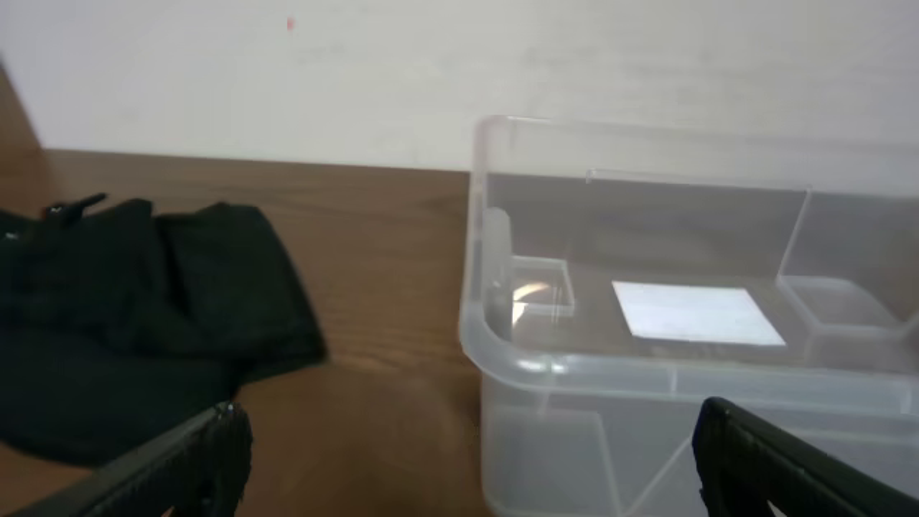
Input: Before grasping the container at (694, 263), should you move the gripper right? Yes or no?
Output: Yes.
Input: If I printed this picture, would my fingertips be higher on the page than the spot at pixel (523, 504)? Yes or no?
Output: Yes.
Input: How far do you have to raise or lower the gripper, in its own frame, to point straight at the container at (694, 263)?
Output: Move 12.0 cm down.
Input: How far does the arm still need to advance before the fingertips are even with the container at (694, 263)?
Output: Still 31.3 cm.
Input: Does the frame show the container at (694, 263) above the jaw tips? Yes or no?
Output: Yes.
